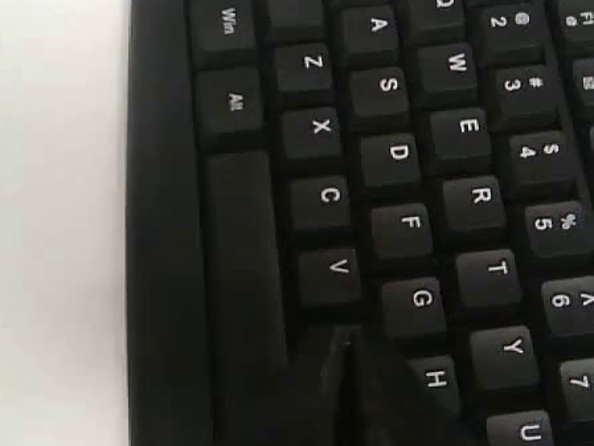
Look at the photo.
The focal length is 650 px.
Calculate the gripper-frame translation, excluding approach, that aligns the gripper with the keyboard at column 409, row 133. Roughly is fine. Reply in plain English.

18 mm to the right and 36 mm up in the gripper's own frame.

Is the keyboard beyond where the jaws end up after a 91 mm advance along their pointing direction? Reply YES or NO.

NO

